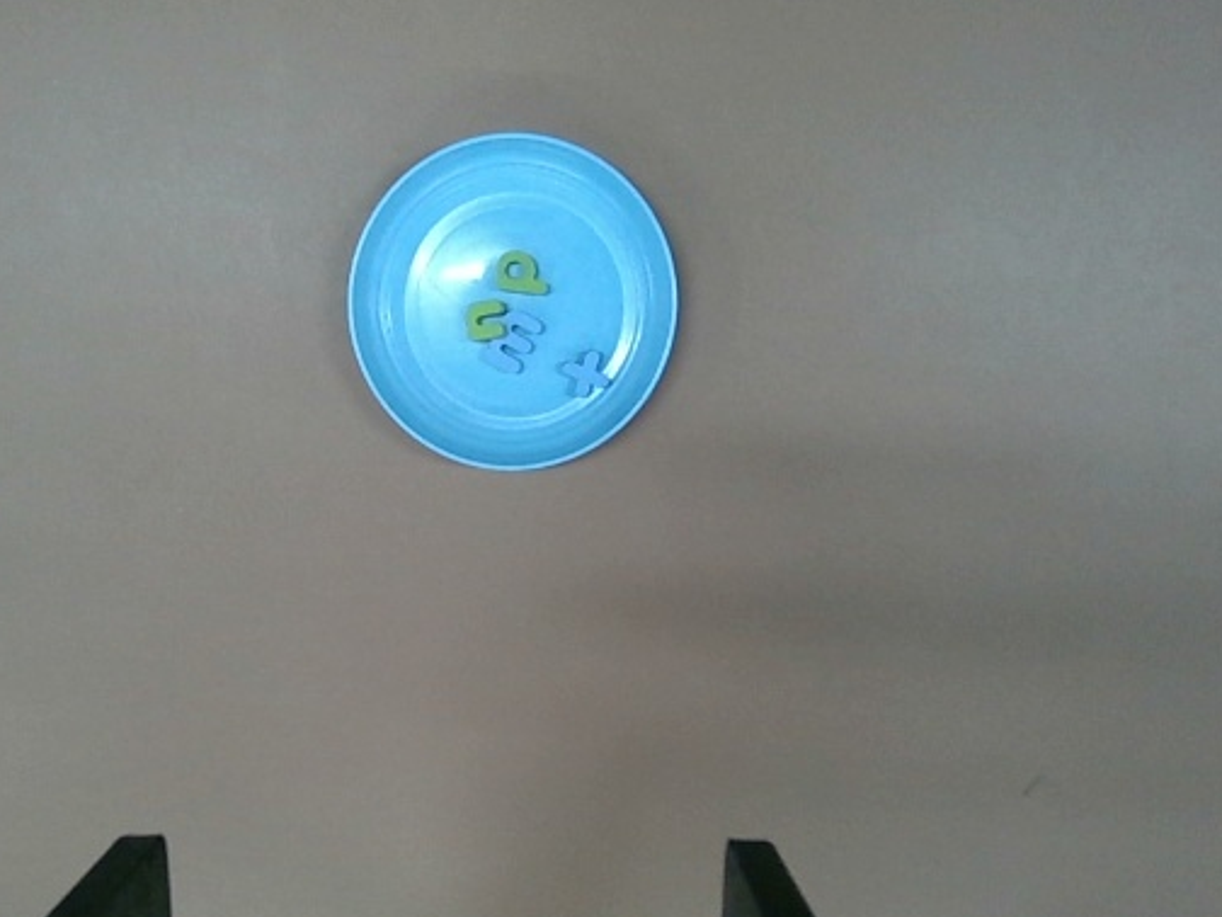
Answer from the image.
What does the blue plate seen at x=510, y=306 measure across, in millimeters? ~198 mm
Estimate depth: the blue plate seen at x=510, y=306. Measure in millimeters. ~587 mm
